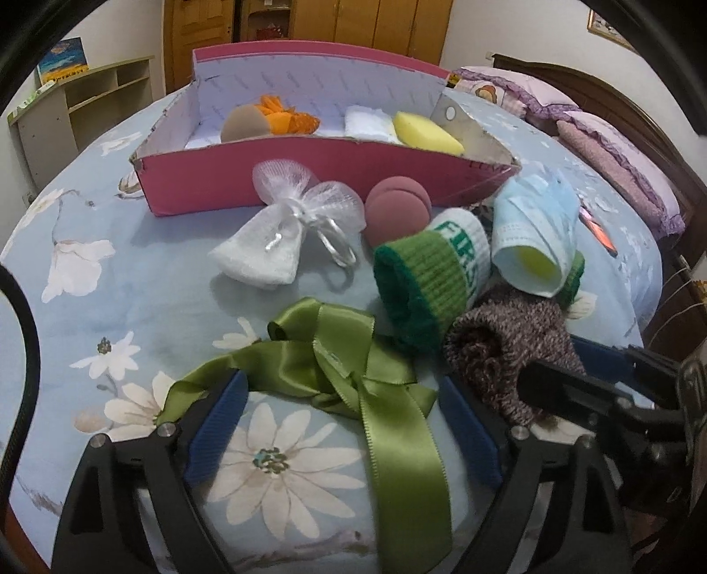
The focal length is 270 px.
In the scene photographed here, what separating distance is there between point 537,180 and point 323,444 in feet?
0.64

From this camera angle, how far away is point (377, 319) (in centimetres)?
12.3

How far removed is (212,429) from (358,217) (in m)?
0.11

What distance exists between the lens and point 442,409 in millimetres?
99

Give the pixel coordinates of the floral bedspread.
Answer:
(89,274)

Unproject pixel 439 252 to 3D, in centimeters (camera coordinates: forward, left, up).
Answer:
(10.1, -3.9, 1.9)

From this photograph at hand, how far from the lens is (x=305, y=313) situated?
0.10 m

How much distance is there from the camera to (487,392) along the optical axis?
0.307ft

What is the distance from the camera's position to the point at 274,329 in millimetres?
106

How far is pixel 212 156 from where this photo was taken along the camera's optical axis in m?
0.12

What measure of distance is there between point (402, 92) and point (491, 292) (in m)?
0.26

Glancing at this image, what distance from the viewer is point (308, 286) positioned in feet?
0.42

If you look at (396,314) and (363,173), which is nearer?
(396,314)

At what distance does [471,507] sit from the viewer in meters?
0.07

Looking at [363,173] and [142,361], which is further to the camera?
[363,173]

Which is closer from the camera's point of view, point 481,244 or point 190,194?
point 481,244

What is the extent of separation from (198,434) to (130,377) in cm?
5.1

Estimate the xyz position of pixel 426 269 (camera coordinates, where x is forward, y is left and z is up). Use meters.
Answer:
(0.099, -0.032, 0.012)
